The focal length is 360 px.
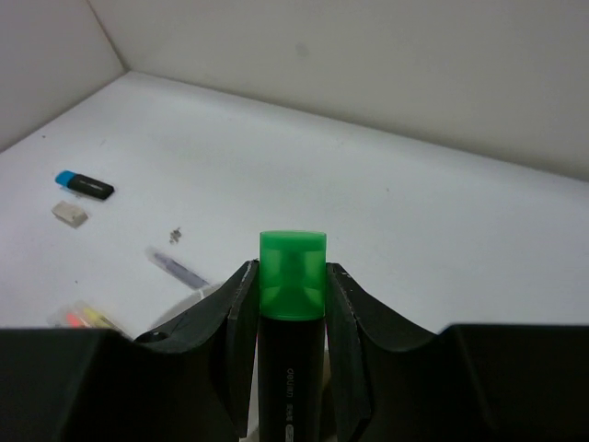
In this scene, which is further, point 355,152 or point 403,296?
point 355,152

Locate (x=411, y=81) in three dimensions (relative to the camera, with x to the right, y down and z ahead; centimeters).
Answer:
(13.2, -15.1, 39.6)

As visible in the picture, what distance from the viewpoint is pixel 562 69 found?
0.302m

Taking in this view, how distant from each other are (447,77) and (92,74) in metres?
0.696

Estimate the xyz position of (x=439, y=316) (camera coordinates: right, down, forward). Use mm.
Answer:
(119, 78, 290)

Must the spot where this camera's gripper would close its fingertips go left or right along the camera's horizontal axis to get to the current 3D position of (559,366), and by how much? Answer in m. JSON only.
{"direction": "right", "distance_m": 0.023}

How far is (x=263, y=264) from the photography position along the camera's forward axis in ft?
0.428

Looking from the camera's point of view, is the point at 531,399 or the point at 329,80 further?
the point at 329,80

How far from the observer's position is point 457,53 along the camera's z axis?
1.132 ft

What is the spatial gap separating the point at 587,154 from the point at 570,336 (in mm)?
406

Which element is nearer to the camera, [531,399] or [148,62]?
[531,399]

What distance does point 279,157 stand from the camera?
1.548 ft

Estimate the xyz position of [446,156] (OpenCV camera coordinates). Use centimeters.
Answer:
(17.6, -7.2, 41.0)

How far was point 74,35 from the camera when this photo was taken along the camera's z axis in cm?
68.6

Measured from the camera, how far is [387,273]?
32.6cm

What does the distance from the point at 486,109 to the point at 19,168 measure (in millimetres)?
690

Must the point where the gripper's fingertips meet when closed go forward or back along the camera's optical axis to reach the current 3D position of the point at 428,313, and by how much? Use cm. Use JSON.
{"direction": "forward", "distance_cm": 14.5}

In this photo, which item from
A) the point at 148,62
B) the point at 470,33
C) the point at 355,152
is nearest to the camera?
the point at 470,33

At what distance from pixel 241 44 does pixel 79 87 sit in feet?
1.362

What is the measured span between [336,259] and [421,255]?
7.8 centimetres

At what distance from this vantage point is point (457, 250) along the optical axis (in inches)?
12.86

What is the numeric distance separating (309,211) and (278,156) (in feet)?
0.369

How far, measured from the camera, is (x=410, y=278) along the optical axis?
1.045 feet

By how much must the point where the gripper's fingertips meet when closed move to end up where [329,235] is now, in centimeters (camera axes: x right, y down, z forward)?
(3.8, -0.5, 22.1)

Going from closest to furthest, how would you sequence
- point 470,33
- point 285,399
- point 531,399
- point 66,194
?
point 531,399, point 285,399, point 470,33, point 66,194

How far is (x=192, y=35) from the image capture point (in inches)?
22.41

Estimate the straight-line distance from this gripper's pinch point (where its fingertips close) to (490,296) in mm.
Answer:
221
